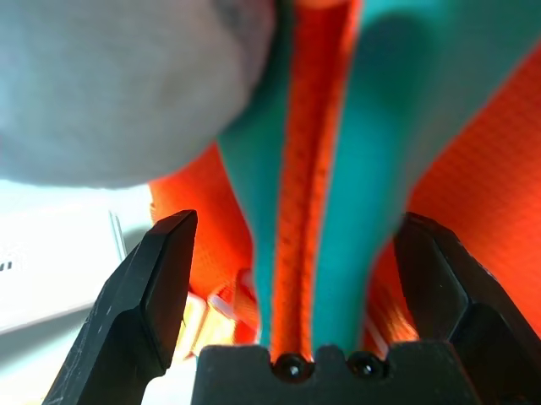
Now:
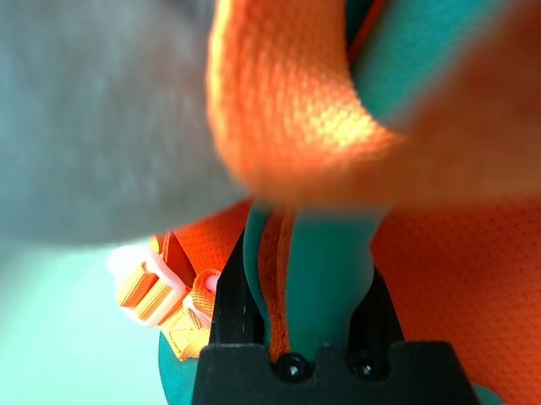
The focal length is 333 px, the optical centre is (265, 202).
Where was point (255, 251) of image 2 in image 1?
moved
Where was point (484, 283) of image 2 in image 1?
out of view
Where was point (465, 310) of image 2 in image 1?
out of view
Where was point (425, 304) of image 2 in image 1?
out of view
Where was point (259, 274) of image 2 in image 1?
moved
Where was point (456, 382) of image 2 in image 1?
on the gripper
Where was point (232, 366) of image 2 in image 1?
on the gripper
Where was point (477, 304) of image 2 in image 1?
out of view
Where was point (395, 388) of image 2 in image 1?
on the gripper
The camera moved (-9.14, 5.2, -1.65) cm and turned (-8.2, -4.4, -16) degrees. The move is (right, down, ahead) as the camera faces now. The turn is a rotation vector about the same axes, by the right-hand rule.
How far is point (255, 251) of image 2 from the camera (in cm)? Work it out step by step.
Same point in image 1: it moved, so can't triangulate
Depth ≈ 7.8 cm
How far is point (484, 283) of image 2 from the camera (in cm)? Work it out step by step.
Same point in image 1: out of view, so can't triangulate
Depth ≈ 10.4 cm
